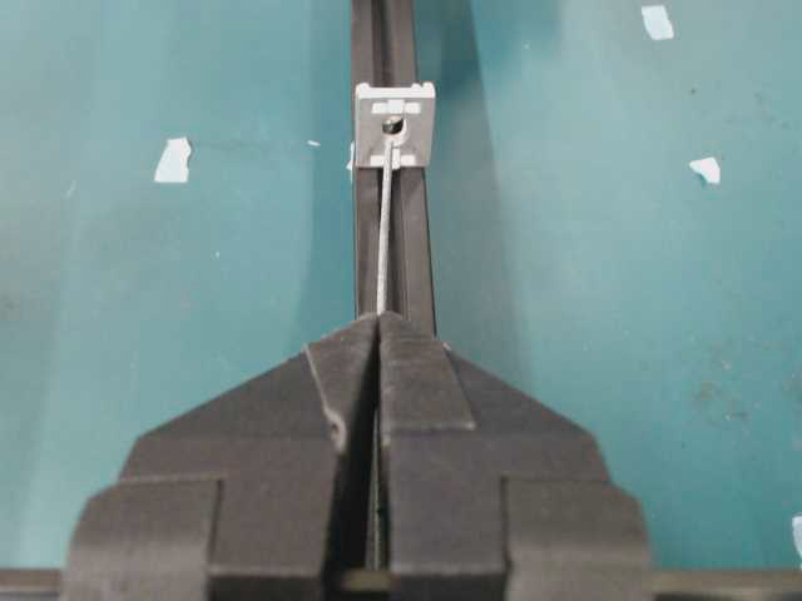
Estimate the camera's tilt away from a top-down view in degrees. 31
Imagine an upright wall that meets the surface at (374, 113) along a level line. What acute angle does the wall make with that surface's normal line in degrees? 89
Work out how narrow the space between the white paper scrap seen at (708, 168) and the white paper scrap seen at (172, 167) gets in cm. 16.8
